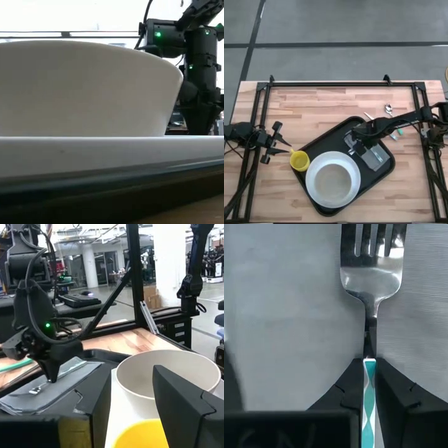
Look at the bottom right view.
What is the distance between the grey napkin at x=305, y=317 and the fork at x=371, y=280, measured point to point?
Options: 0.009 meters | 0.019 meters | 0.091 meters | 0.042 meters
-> 0.042 meters
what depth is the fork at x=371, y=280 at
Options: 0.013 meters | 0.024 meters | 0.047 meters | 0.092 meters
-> 0.092 meters
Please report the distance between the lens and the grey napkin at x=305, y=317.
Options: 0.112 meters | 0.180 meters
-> 0.112 meters
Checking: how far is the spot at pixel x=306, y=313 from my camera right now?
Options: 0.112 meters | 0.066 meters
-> 0.112 meters
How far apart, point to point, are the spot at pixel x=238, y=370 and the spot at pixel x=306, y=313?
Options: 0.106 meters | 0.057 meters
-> 0.057 meters
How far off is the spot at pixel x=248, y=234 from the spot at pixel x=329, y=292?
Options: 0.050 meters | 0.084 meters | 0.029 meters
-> 0.050 meters
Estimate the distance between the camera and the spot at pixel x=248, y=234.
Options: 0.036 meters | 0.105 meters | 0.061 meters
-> 0.105 meters
